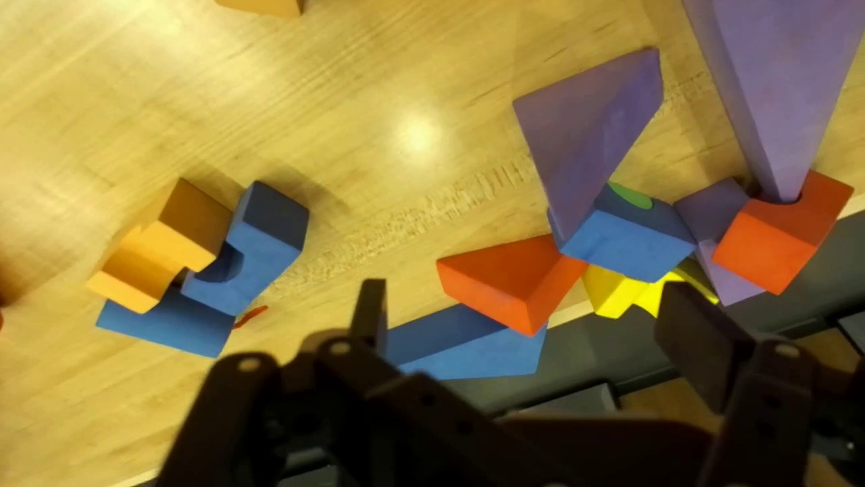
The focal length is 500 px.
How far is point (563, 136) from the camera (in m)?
0.225
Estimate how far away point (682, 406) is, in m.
2.147
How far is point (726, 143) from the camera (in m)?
0.290
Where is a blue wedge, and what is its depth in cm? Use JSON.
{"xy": [473, 351], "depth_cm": 35.6}
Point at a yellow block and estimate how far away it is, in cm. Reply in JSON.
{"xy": [614, 290], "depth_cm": 32.1}
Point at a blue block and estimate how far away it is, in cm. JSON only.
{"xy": [628, 233], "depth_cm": 28.3}
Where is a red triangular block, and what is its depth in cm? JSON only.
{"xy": [506, 278], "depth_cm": 31.5}
